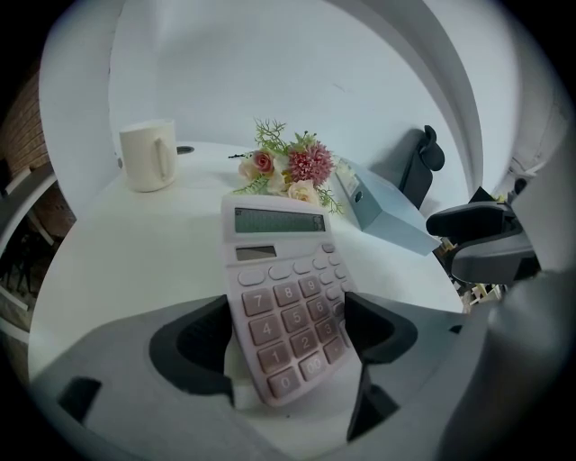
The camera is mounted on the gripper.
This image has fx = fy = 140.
[request] Need to know how much deeper the spot at pixel (403, 262) is than the spot at pixel (317, 184).
[reply] Relative to the spot at pixel (317, 184), the spot at pixel (403, 262) is further back by 36 mm.
[request] I need to know: is the spot at pixel (259, 139) over 79 mm from the camera?
[reply] yes
[request] So how far away from us is the spot at pixel (368, 183) in this picture?
[reply] The estimated depth of the spot at pixel (368, 183) from the camera is 291 mm.
[request] Of the two, the spot at pixel (399, 187) and the spot at pixel (286, 173), which is closest to the camera?
[reply] From the camera's viewpoint, the closer of the spot at pixel (399, 187) and the spot at pixel (286, 173) is the spot at pixel (286, 173).
[request] What's the depth of the spot at pixel (319, 112) in this frame?
[reply] The distance from the camera to the spot at pixel (319, 112) is 384 mm.
[request] Please give distance of the spot at pixel (317, 184) from the spot at pixel (319, 112).
[reply] The real-world distance between the spot at pixel (317, 184) and the spot at pixel (319, 112) is approximately 404 mm.
